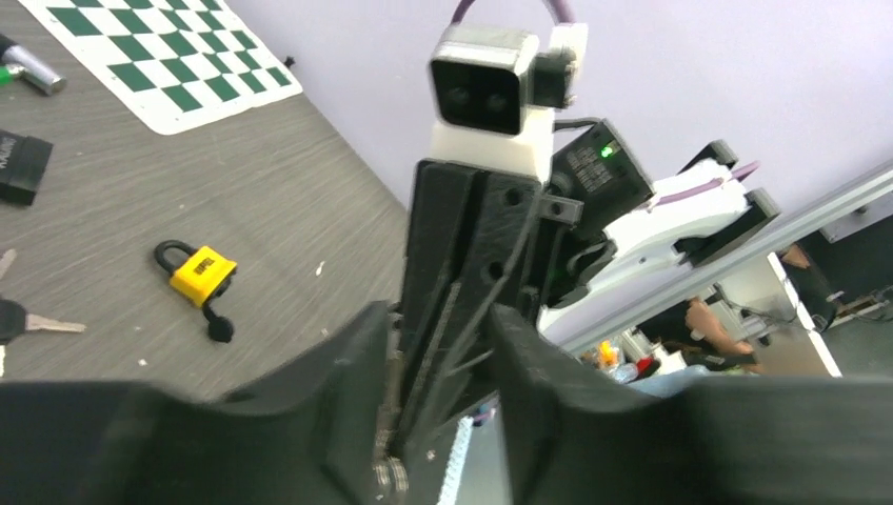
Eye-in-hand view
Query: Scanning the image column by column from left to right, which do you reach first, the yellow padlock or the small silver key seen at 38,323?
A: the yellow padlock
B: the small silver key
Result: B
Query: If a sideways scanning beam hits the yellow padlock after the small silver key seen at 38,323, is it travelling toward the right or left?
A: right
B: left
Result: A
